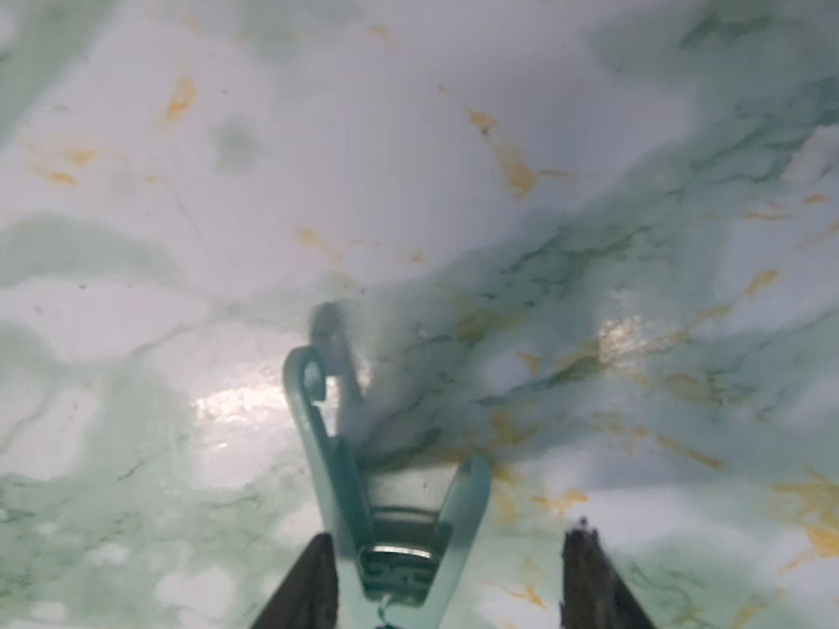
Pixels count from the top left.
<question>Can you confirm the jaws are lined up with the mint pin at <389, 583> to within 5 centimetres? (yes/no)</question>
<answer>Yes</answer>
